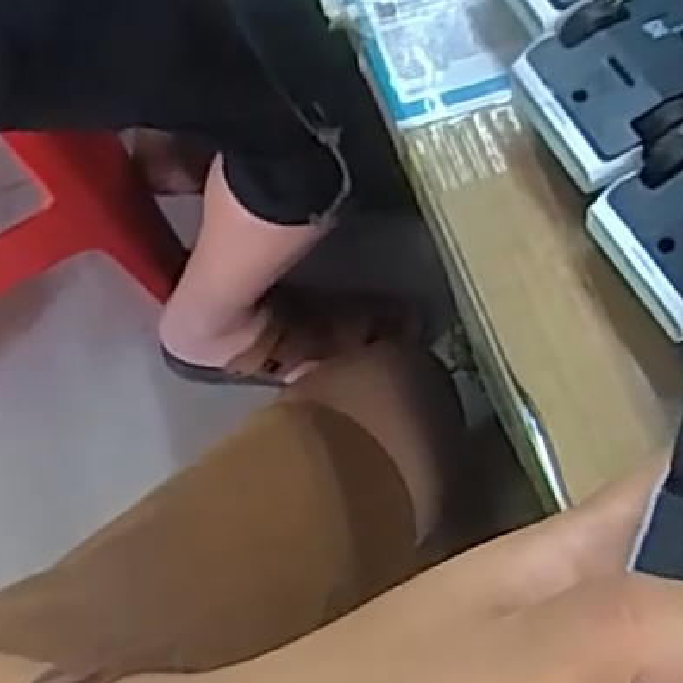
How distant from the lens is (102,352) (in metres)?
1.146

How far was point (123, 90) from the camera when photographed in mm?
701

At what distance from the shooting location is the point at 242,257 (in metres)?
0.903

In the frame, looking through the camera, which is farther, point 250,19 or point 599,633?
point 250,19

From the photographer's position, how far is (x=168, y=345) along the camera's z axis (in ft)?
3.547

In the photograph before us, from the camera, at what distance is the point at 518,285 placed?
14.41 inches

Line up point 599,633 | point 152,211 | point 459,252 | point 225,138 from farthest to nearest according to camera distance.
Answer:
point 152,211, point 225,138, point 459,252, point 599,633

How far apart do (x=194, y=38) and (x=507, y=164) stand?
0.357 m

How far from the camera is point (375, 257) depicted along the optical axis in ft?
3.521

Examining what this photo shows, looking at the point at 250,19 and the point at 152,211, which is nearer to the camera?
the point at 250,19

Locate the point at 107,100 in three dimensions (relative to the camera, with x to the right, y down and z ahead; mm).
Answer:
(-152, -156, 710)

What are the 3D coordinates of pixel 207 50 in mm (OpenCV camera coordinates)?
(-83, -181, 681)

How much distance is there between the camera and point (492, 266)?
369 mm

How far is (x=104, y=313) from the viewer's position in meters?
1.138

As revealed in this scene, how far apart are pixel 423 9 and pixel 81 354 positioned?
2.665ft

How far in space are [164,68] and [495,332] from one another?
40.2 cm

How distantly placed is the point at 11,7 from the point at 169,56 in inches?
3.90

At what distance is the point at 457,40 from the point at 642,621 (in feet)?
0.887

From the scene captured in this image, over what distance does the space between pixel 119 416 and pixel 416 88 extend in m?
0.824

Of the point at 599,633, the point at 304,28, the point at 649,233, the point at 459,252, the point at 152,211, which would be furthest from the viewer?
the point at 152,211

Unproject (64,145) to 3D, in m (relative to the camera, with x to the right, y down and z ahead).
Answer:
(-0.225, -0.159, 0.889)

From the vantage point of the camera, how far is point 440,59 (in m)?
0.396

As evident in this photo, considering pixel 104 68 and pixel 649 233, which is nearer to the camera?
pixel 649 233
